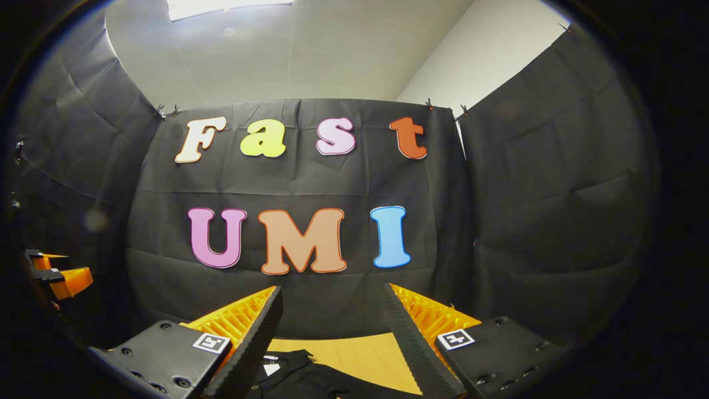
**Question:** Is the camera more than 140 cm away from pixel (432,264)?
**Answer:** No

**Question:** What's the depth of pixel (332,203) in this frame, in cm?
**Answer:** 100.1

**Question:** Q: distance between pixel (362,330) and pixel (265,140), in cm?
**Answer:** 117.8

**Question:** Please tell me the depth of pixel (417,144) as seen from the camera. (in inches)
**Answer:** 47.9

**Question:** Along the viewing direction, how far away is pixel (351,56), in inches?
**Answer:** 85.8

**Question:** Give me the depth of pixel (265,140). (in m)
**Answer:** 1.086

